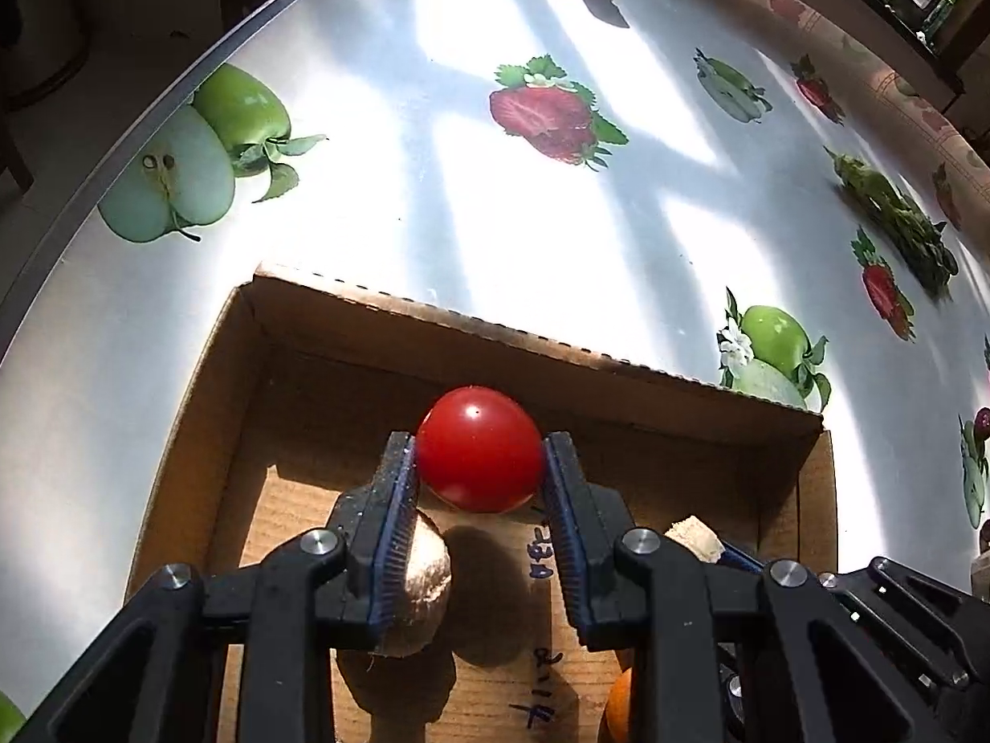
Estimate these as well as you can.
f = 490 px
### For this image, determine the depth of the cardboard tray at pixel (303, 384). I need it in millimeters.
145 mm

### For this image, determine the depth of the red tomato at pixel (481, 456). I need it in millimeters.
103 mm

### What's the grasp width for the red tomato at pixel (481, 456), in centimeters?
3 cm

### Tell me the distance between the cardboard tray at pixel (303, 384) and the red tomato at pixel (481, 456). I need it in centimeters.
7 cm

